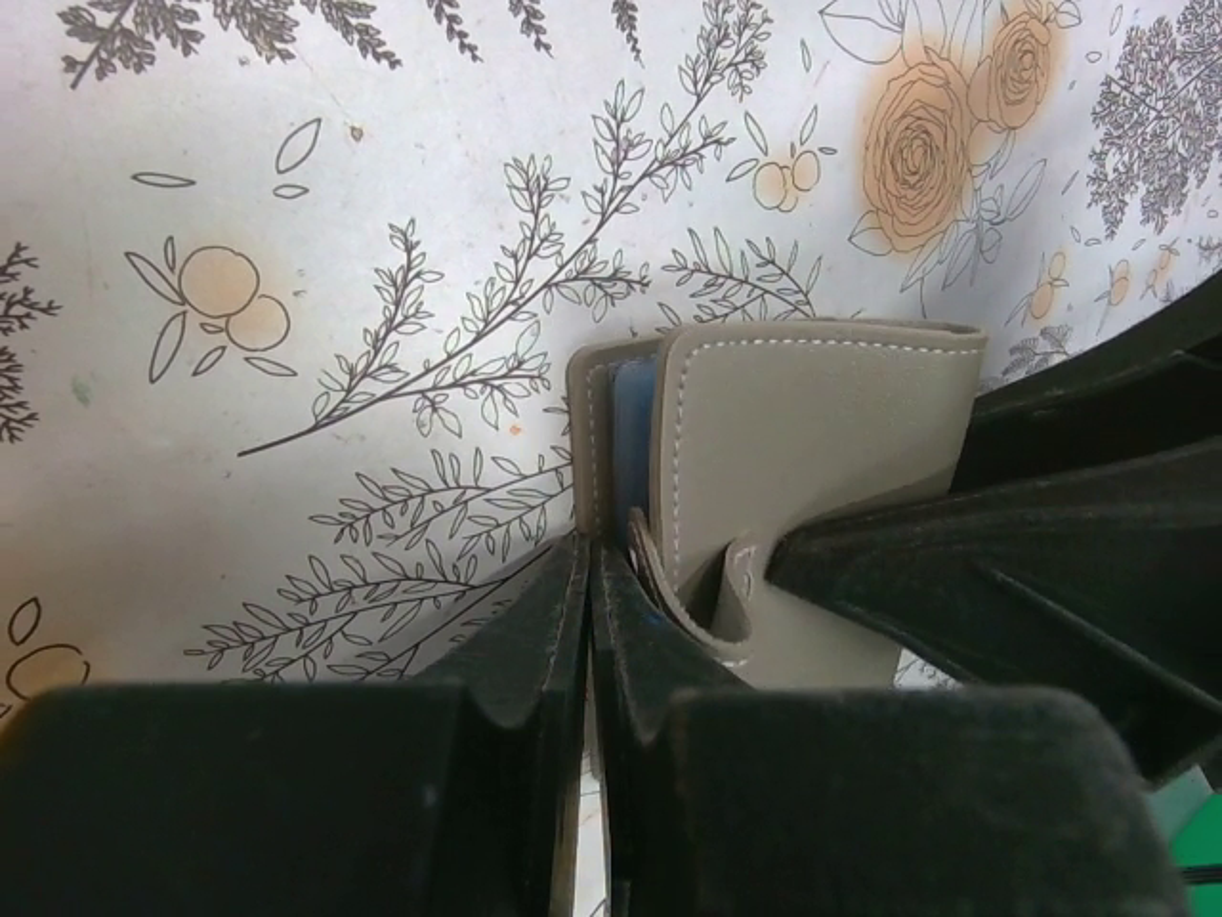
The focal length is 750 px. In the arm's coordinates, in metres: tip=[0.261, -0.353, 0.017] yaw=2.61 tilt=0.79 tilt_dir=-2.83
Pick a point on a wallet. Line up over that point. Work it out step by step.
Wallet: at (787, 425)
Where the gripper would land: (577, 549)
Offset right in the picture ≈ 0.026 m
Offset up in the picture ≈ 0.029 m
Picture right, in the arm's axes = (cos(yaw), sin(yaw)) = (cos(2.61), sin(2.61)) = (-0.862, 0.507)
Picture up, in the arm's axes = (-sin(yaw), cos(yaw)) = (-0.507, -0.862)
Move = offset right × picture right + offset up × picture up = 0.026 × (-0.862, 0.507) + 0.029 × (-0.507, -0.862) = (-0.037, -0.012) m
New position = tip + move = (0.261, -0.353) + (-0.037, -0.012) = (0.224, -0.365) m
Length of the move = √((-0.037)² + (-0.012)²) = 0.039 m
Lined up before the move (within 0.02 m)? 0.039 ≥ 0.02, so no
